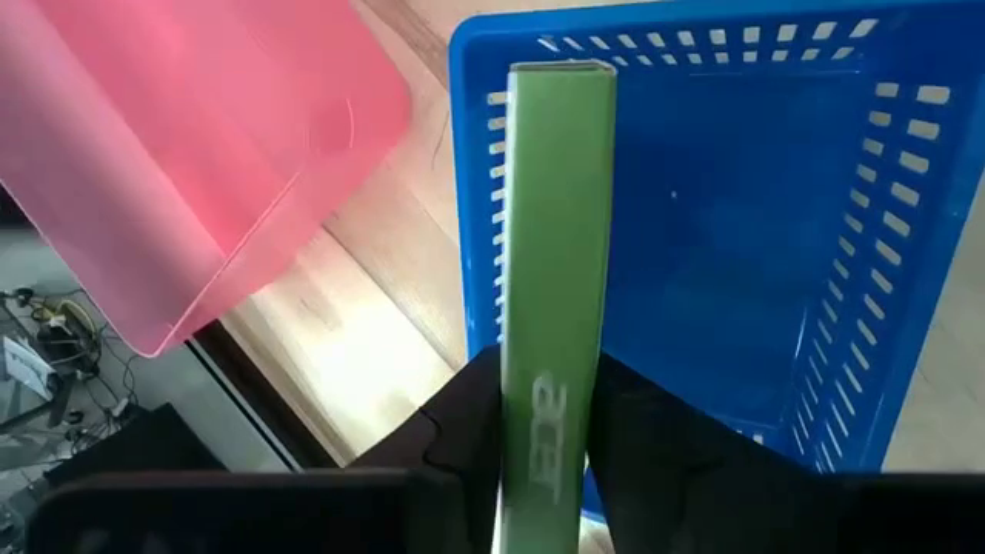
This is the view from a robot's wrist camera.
Question: Is there more horizontal room between the blue basket at <724, 293> and the right edge of the photo than between it and the left edge? Format: JSON
Answer: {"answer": "no"}

Question: Turn this picture through a full turn: is the blue basket at <724, 293> then on the right or left of it? Format: JSON
Answer: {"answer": "right"}

